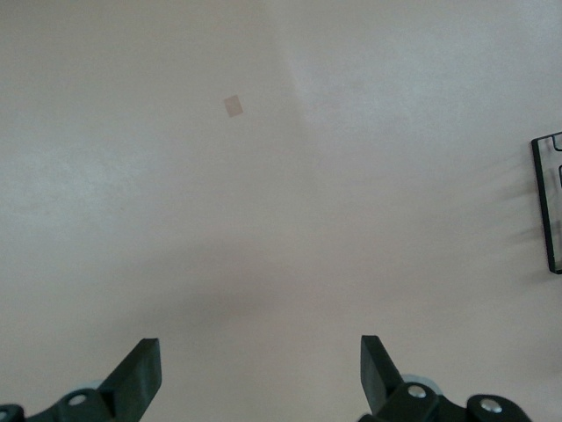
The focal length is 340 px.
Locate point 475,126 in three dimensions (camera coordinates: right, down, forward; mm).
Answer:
(303, -140, 533)

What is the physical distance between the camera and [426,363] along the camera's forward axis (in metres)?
0.59

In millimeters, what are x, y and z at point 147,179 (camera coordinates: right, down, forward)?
(-225, -58, 559)

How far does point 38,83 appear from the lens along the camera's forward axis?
0.54 m

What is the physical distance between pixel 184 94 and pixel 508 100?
0.51 meters

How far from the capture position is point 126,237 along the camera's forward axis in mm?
575

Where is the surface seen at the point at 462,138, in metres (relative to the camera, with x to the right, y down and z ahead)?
(0.283, -0.121, 0.536)

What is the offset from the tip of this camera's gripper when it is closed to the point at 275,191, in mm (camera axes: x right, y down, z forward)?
(-3, -101, 392)

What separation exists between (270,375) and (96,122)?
1.713ft

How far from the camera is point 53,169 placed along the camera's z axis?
1.839 ft

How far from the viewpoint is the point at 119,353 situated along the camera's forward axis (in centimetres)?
60.8

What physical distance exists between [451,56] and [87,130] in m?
0.59

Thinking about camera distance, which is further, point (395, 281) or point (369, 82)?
point (395, 281)

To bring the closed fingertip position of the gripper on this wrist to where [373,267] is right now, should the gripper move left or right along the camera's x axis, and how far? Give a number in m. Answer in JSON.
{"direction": "right", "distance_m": 0.161}

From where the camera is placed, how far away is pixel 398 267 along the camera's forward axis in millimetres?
571

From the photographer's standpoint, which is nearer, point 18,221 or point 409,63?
point 409,63

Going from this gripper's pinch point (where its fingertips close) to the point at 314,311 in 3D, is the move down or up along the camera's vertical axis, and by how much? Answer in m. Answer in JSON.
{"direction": "down", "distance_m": 0.104}

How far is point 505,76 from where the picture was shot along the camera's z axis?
52.1 cm

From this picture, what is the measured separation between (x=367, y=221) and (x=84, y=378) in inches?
22.87

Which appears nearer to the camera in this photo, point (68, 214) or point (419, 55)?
point (419, 55)

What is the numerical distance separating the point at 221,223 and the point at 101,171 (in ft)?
0.71

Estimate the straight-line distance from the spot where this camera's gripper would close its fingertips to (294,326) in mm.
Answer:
448

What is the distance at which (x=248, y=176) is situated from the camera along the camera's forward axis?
1.818 ft

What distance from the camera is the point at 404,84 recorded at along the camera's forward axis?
1.729 feet

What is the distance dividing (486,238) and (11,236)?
80.2cm
